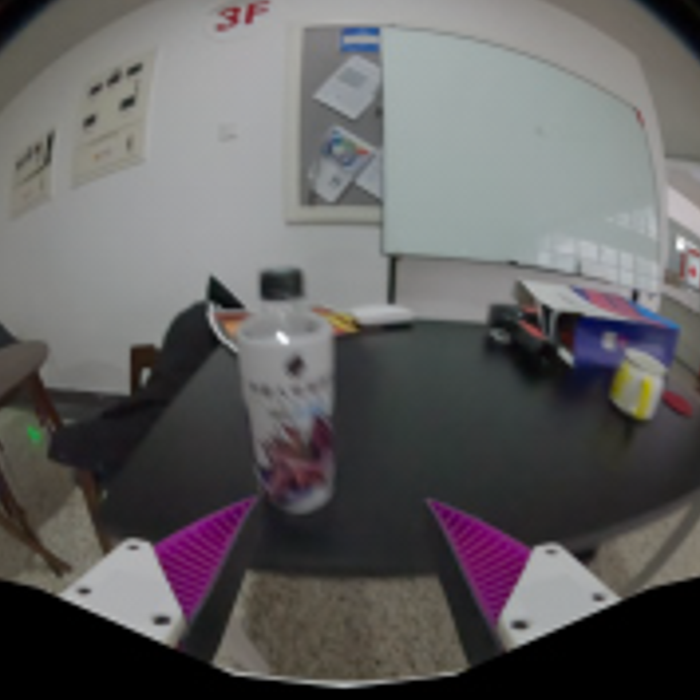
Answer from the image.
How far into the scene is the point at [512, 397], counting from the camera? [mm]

448 millimeters

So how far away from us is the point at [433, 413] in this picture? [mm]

410 millimeters

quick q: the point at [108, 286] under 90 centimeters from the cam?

No

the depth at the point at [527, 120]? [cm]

85.3 centimeters

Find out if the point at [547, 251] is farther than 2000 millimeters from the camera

No

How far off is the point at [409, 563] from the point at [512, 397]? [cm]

31.1 centimeters

